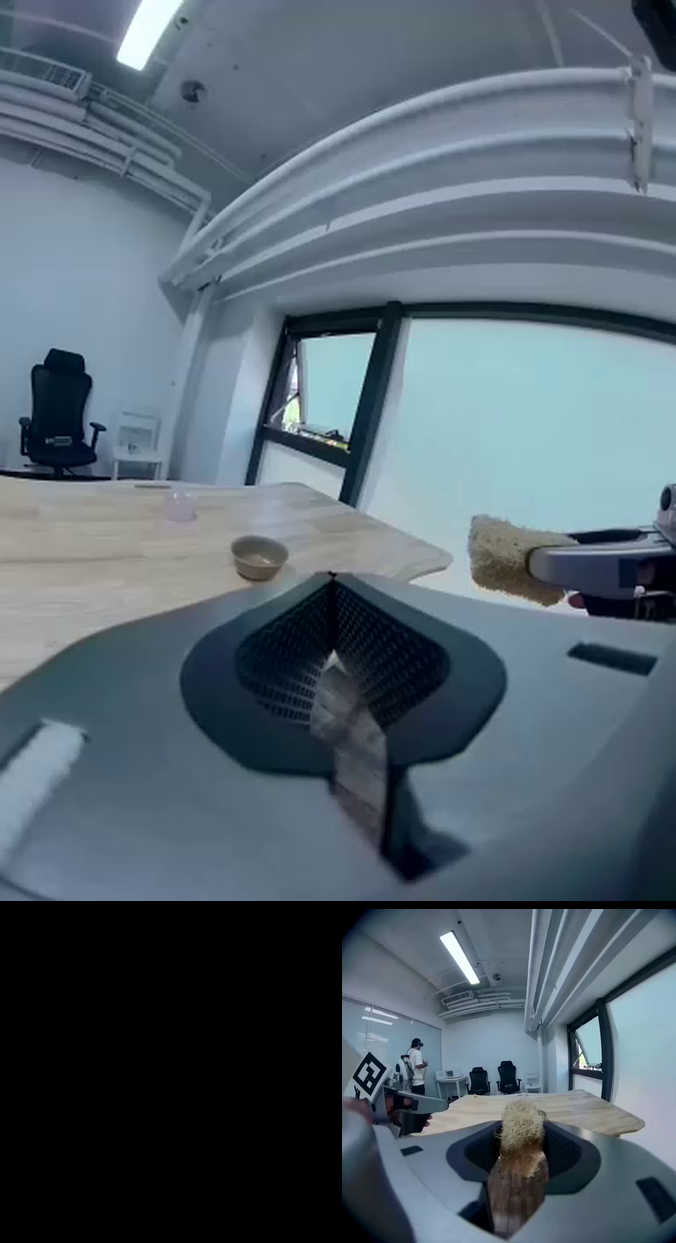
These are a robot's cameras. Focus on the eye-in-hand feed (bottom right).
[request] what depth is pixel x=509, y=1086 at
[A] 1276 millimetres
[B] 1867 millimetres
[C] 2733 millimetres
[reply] C
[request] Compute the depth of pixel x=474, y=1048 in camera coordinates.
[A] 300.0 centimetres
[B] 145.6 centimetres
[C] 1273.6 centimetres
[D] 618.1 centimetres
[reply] A
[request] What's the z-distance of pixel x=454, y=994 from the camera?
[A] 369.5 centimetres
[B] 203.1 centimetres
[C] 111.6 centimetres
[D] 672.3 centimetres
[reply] B
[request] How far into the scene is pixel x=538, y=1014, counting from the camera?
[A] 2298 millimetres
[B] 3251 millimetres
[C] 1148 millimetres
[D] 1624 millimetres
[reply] D
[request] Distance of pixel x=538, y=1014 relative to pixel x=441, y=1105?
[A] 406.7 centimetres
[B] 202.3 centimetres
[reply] B
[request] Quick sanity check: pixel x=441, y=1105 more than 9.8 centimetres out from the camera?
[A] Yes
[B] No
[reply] A
